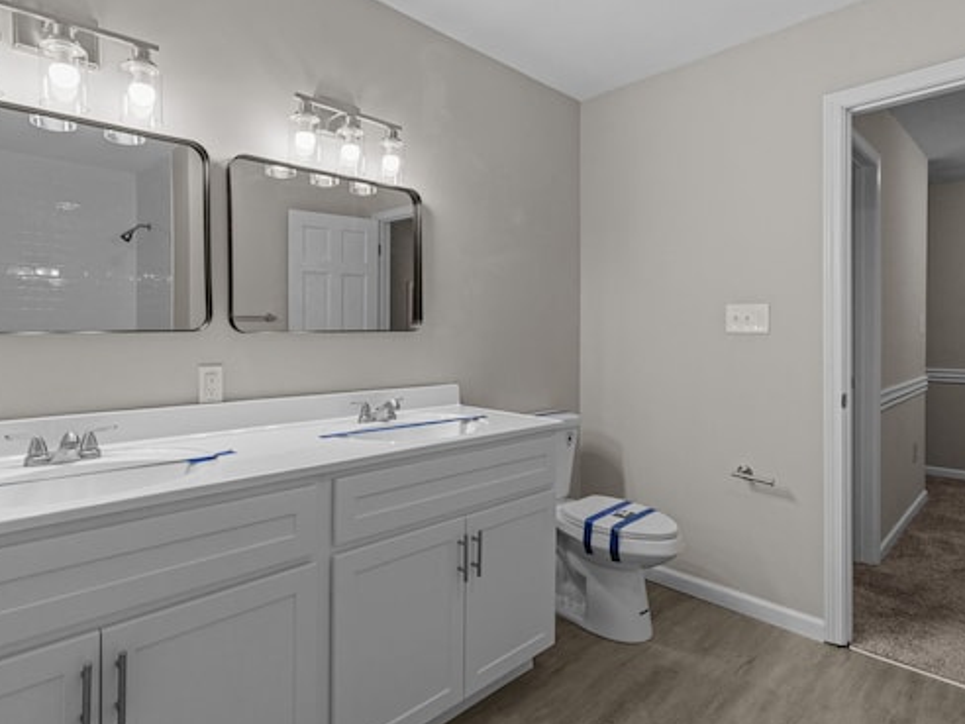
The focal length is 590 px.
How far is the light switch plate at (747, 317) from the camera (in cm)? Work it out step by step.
Edges: (724, 319), (769, 319)
True size ≈ 18.8 cm
Apparent size = 769 - 724 = 45 px
Distance = focal length * true size / apparent size = 590 * 18.8 / 45 = 246.5 cm
